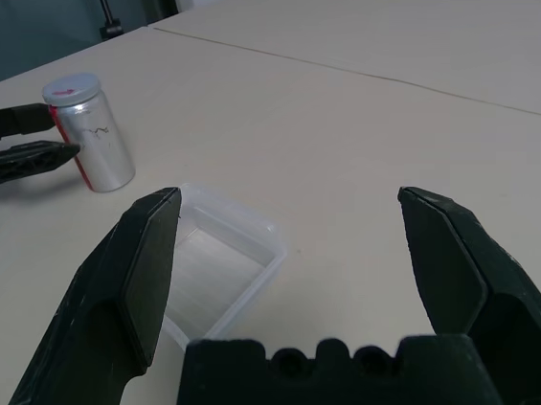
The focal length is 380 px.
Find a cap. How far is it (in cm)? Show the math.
Pixel: (76, 88)
Endpoints: (43, 97), (98, 82)
Size in pixels = sqrt((98 - 43)**2 + (97 - 82)**2) = 57 px
Physical size ~ 5.0 cm
Distance from the camera = focal length * physical size / size in pixels = 380 * 5.0 / 57 = 33.3 cm
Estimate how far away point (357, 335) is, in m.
0.25
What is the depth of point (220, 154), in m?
0.43
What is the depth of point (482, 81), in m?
0.49
